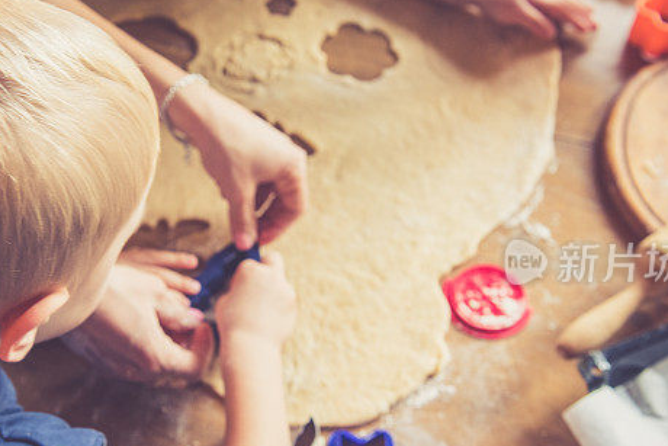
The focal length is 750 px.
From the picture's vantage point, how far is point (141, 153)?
17.7 inches

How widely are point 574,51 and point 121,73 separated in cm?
76

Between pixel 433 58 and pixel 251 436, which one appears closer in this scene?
pixel 251 436

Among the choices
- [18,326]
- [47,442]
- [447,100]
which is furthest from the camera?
[447,100]

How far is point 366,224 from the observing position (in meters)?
0.87

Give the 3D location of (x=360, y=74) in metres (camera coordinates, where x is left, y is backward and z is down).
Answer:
(-0.03, -1.01, -0.19)

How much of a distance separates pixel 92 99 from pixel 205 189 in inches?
18.6

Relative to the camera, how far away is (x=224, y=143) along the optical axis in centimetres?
77

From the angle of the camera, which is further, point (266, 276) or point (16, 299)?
point (266, 276)

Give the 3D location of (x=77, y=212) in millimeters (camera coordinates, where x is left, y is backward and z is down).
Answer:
(145, -411, -6)

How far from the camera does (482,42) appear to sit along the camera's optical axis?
3.44 feet

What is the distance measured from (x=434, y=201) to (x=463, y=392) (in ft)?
0.79

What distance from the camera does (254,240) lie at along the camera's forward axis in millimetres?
783

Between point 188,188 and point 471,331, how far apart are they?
1.18 feet

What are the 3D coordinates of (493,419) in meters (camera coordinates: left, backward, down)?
(-0.15, -0.74, 0.19)

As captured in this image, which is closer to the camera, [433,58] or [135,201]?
[135,201]

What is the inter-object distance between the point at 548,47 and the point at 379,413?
22.4 inches

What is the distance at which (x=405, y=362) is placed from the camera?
0.76 metres

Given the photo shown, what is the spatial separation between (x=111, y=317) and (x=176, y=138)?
27cm

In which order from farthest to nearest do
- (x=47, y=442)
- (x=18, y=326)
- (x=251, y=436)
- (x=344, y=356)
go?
(x=344, y=356)
(x=251, y=436)
(x=47, y=442)
(x=18, y=326)

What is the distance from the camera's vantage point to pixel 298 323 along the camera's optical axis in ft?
2.56

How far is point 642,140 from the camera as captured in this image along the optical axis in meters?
0.93

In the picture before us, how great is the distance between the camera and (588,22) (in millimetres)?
1051
